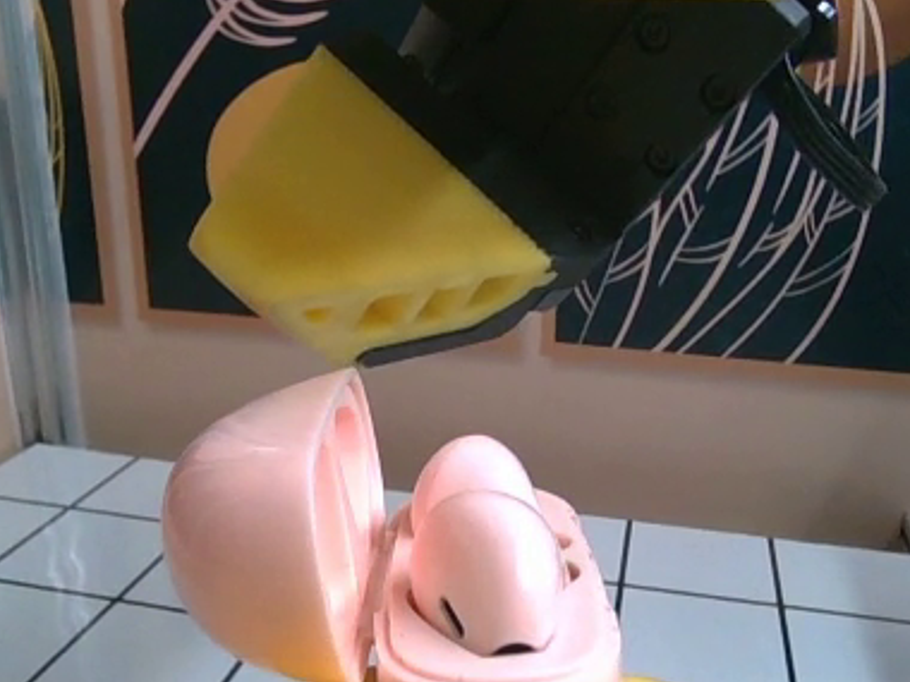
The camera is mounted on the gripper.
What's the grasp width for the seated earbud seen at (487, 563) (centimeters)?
About 1.2 cm across.
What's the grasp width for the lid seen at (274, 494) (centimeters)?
About 1.9 cm across.
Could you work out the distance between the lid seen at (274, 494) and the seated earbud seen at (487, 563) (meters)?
0.017 m
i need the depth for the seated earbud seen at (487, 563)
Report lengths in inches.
Around 2.9 in.
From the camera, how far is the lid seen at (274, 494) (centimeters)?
It's 7.3 cm away.
